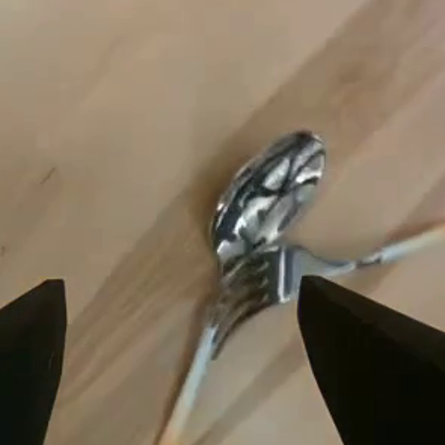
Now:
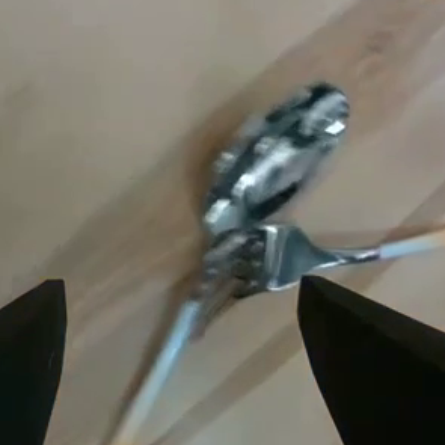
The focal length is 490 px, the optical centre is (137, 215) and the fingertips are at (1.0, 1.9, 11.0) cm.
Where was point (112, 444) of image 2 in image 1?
out of view
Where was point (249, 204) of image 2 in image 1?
[248, 239]
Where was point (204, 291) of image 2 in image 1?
[223, 310]
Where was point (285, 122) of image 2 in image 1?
[258, 177]
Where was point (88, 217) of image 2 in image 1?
[115, 263]
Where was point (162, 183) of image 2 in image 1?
[172, 225]
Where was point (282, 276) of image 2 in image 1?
[288, 287]
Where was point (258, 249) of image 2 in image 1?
[265, 268]
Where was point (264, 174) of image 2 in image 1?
[257, 210]
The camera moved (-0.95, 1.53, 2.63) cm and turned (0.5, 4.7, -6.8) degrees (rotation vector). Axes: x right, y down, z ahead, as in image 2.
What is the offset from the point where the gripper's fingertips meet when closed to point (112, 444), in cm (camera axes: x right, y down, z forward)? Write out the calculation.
Same point in image 1: out of view, so can't triangulate
Estimated depth ~ 16.7 cm
Right of the camera = (x - centre x) * depth / focal length = (112 - 137) * 16.7 / 490 = -0.9 cm
Down from the camera = (y - centre y) * depth / focal length = (444 - 215) * 16.7 / 490 = 7.8 cm
Offset = (right, down, depth) - fingertips = (-0.9, 7.8, 16.7) - (1.0, 1.9, 11.0) = (-1.9, 5.9, 5.7) cm
Would the fingertips close on that exact spot? no
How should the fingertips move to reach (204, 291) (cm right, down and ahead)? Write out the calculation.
Same point in image 1: (223, 310)
Lens distortion: small
Without the rotation = (223, 310) rotated by (-0.5, -4.7, 6.8) degrees = (170, 321)
Shift in x = 170 - 204 = -34 px
Pixels from centre = 170 - 137 = 33 px
Depth = (focal length * move right - pixels from centre * move ahead) / shift = (490 * (-0.95) - 33 * 2.63) / (-34) = (-465.5 - 86.79) / (-34) = -552.29 / (-34) = 16.2 cm
Right of the camera = (x - centre x) * depth / focal length = (204 - 137) * 16.2 / 490 = 2.2 cm
Down from the camera = (y - centre y) * depth / focal length = (291 - 215) * 16.2 / 490 = 2.5 cm
Offset = (right, down, depth) - fingertips = (2.2, 2.5, 16.2) - (1.0, 1.9, 11.0) = (1.2, 0.6, 5.2) cm
Would the fingertips close on that exact spot? no
